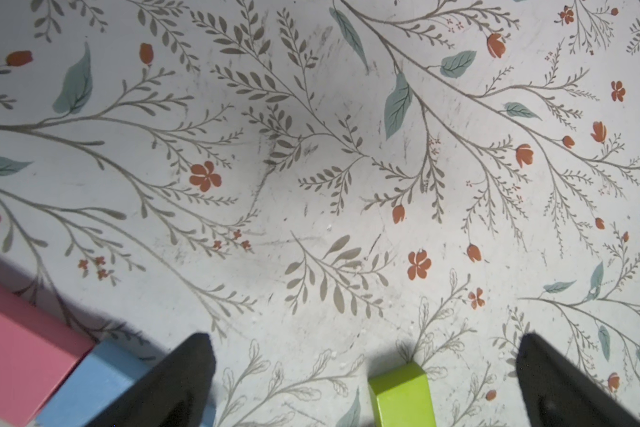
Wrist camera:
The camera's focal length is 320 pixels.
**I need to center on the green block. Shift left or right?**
right

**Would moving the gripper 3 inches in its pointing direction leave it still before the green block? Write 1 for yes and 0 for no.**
0

